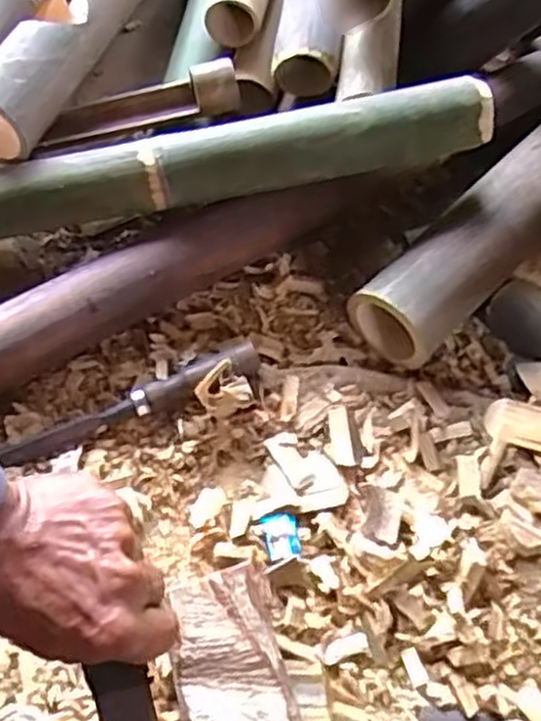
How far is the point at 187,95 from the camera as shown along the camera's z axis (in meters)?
0.660

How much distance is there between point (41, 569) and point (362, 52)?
1.641 ft

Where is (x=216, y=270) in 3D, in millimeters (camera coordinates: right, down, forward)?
(-48, -78, 616)

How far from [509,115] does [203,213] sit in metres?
0.316

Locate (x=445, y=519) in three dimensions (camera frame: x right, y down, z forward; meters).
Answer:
(0.125, 0.112, 0.582)

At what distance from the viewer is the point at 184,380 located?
1.943 feet

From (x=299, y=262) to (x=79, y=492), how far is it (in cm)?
33.8

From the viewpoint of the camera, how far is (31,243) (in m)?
0.657

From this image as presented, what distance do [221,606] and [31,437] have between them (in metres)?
0.201

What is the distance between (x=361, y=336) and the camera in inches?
25.46

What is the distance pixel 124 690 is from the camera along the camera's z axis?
420 millimetres

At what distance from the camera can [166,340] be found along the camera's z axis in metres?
0.622

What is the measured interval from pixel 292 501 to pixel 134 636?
20.8 centimetres

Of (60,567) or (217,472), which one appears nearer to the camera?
(60,567)

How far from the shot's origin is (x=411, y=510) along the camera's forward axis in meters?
0.581

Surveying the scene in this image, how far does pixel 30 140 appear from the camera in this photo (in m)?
0.582

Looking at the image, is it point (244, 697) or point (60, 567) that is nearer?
point (60, 567)

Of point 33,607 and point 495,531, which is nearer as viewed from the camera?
point 33,607

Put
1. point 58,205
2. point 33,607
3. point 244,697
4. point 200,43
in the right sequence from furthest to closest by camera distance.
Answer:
point 200,43
point 58,205
point 244,697
point 33,607

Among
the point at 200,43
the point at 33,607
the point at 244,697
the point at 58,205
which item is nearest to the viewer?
the point at 33,607

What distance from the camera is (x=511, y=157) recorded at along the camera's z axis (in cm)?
67.3

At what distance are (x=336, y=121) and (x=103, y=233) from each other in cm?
24.3

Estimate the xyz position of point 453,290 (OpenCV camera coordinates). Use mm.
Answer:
(143, -59, 602)
